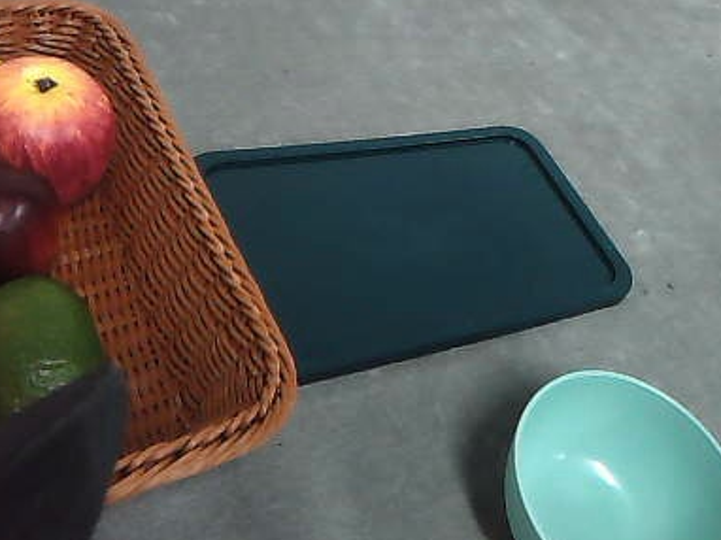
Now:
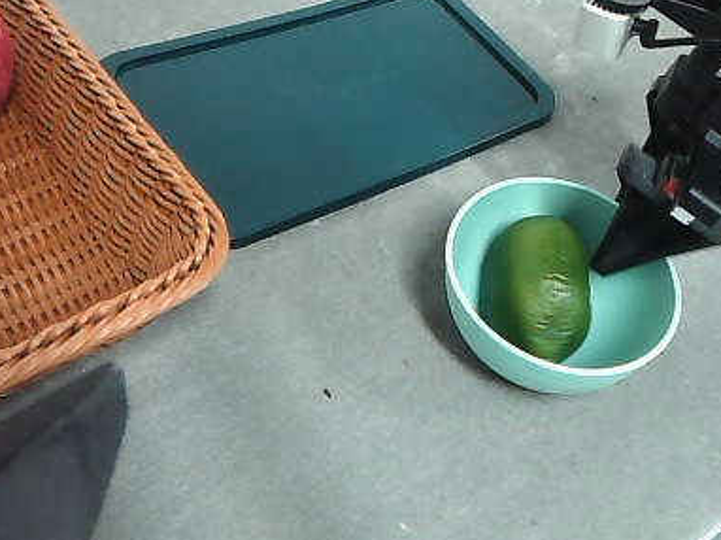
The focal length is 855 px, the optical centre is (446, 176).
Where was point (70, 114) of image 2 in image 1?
[158, 216]
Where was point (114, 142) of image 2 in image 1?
[198, 258]
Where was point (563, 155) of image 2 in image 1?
[633, 344]
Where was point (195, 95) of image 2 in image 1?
[276, 209]
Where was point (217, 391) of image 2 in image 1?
out of view
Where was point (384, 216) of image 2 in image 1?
[444, 377]
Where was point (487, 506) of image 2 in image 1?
out of view
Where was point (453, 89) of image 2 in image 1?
[531, 249]
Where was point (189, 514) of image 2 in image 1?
out of view
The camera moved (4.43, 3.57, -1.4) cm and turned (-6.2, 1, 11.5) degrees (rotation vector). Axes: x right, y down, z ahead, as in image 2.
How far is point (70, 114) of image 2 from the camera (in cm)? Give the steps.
In image 1: (158, 216)
Lens distortion: small
With the camera's turn undone = (158, 216) rotated by (6.2, -1, -11.5) degrees = (147, 182)
Shift in x = 147 − 70 = 77 px
Pixels from centre = 147 − 446 = -299 px
Depth = (focal length × move right − pixels from centre × move ahead) ÷ shift = (855 × 4.43 − (-299) × (-1.4)) ÷ 77 = (3787.65 − 418.6) ÷ 77 = 3369.05 ÷ 77 = 43.8 cm
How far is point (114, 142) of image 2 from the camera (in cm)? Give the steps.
In image 1: (198, 258)
Lens distortion: small
With the camera's turn undone = (198, 258) rotated by (6.2, -1, -11.5) degrees = (196, 215)
Shift in x = 196 − 114 = 82 px
Pixels from centre = 196 − 446 = -250 px
Depth = (focal length × move right − pixels from centre × move ahead) ÷ shift = (855 × 4.43 − (-250) × (-1.4)) ÷ 82 = (3787.65 − 350) ÷ 82 = 3437.65 ÷ 82 = 41.9 cm
